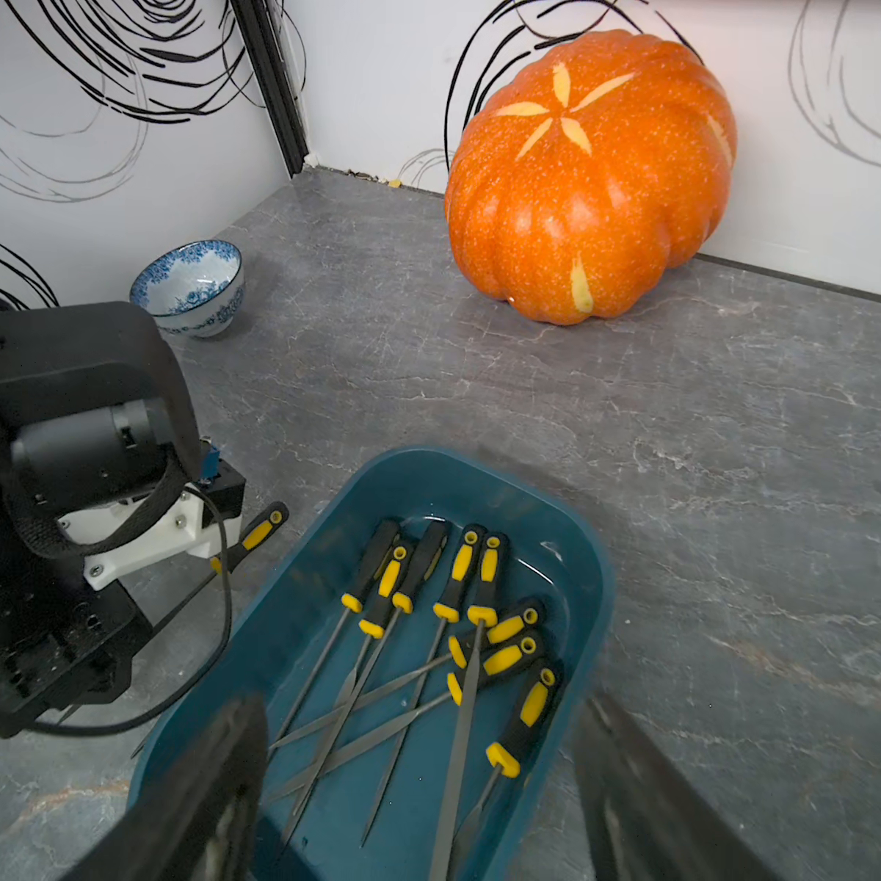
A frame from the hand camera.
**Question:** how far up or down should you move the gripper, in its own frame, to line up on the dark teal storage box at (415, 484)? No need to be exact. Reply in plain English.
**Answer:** For the arm to point straight at the dark teal storage box at (415, 484), its up/down shift in the gripper's frame is 0.09 m down.

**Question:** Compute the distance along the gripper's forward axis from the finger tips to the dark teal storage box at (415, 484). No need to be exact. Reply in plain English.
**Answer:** Moving straight along its axis, the tool tip reaches the level of the dark teal storage box at (415, 484) after 0.23 m.

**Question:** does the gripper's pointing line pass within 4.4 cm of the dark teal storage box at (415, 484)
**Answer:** Nope.

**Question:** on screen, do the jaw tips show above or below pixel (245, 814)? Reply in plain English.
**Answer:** In the camera image, the jaw tips are above pixel (245, 814).

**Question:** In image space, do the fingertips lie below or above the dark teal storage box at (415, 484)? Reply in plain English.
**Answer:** In the image, the fingertips are below the dark teal storage box at (415, 484).

